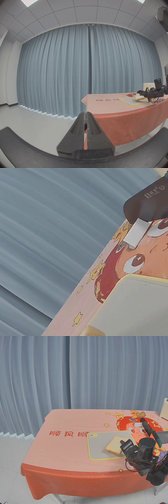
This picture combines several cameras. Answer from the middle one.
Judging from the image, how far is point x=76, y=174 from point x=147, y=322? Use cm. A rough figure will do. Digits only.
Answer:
112
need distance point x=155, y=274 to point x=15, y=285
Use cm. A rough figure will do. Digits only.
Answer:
96
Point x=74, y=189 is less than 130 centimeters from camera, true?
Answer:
yes
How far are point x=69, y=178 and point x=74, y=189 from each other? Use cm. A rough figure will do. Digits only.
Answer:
10
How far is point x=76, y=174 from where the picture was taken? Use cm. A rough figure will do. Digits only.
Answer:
103
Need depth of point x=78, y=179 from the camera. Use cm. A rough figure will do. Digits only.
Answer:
103
